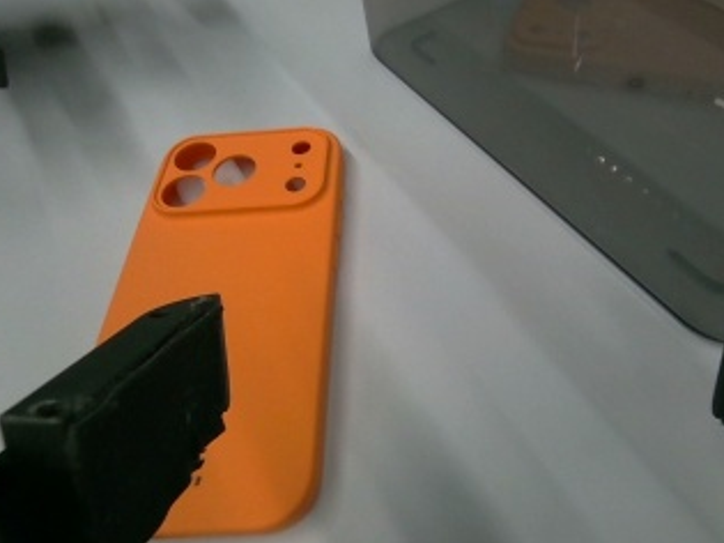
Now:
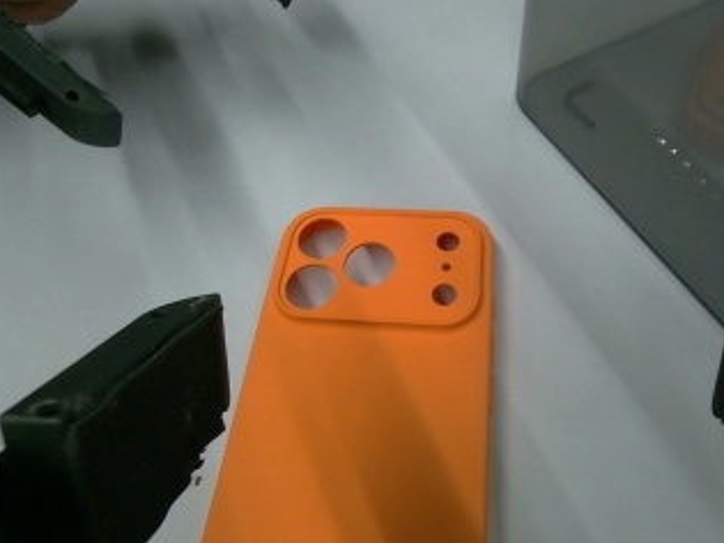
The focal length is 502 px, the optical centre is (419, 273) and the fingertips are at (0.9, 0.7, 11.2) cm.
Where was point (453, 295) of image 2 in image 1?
[303, 184]
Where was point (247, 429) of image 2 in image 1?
[124, 301]
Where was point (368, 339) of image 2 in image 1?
[230, 223]
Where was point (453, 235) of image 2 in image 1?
[306, 143]
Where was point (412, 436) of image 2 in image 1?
[265, 297]
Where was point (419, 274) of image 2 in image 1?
[275, 173]
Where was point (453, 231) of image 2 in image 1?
[306, 139]
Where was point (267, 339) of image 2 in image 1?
[146, 233]
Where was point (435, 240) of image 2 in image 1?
[290, 147]
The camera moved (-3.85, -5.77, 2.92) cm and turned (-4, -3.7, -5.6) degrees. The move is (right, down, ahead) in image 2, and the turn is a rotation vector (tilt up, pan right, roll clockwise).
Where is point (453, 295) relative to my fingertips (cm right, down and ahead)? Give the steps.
Same point in image 1: (303, 184)
Lens distortion: small
Corrected for the turn = (303, 184) rotated by (4, 3.7, 5.6) degrees = (346, 139)
Disparity in y = 139 - 295 = -156 px
Pixels from centre = 139 - 273 = -134 px
Depth = (focal length * move down - pixels from centre * move ahead) / disparity = (502 * (-5.77) - (-134) * 2.92) / (-156) = (-2896.54 - (-391.28)) / (-156) = -2505.26 / (-156) = 16.1 cm
Right of the camera = (x - centre x) * depth / focal length = (453 - 419) * 16.1 / 502 = 1.1 cm
Down from the camera = (y - centre y) * depth / focal length = (295 - 273) * 16.1 / 502 = 0.7 cm
Offset = (right, down, depth) - fingertips = (1.1, 0.7, 16.1) - (0.9, 0.7, 11.2) = (0.2, 0.0, 4.9) cm
Is that point where the fingertips would close? no
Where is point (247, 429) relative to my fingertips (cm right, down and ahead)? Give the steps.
Same point in image 1: (124, 301)
Lens distortion: small
Corrected for the turn = (124, 301) rotated by (4, 3.7, 5.6) degrees = (166, 239)
Disparity in y = 239 - 429 = -190 px
Pixels from centre = 239 - 273 = -34 px
Depth = (focal length * move down - pixels from centre * move ahead) / disparity = (502 * (-5.77) - (-34) * 2.92) / (-190) = (-2896.54 - (-99.28)) / (-190) = -2797.26 / (-190) = 14.7 cm
Right of the camera = (x - centre x) * depth / focal length = (247 - 419) * 14.7 / 502 = -5.0 cm
Down from the camera = (y - centre y) * depth / focal length = (429 - 273) * 14.7 / 502 = 4.6 cm
Offset = (right, down, depth) - fingertips = (-5.0, 4.6, 14.7) - (0.9, 0.7, 11.2) = (-5.9, 3.9, 3.5) cm
Is that point where the fingertips would close? no
